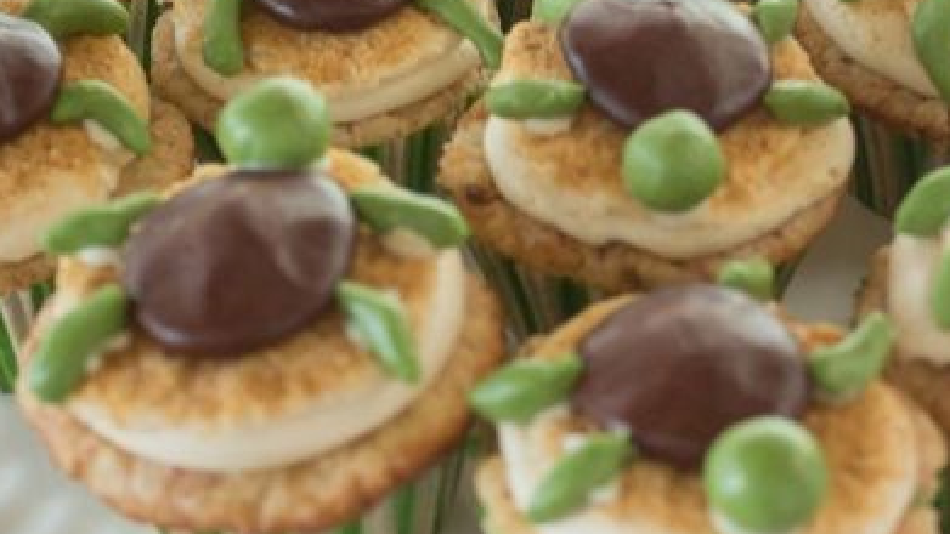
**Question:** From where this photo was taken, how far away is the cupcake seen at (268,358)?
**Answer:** Around 20.4 inches.

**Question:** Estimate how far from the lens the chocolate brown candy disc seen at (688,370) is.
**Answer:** Estimated at 19.5 inches.

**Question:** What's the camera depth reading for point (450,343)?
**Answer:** About 21.1 inches from the camera.

